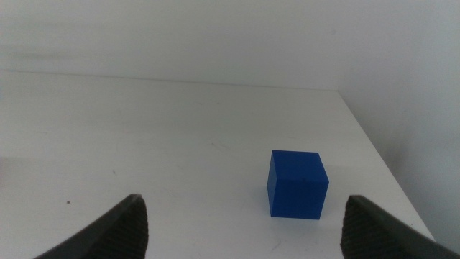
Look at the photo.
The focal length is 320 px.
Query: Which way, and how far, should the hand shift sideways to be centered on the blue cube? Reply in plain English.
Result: That's 2.3 inches right.
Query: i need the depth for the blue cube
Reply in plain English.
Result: The depth is 12.4 inches.
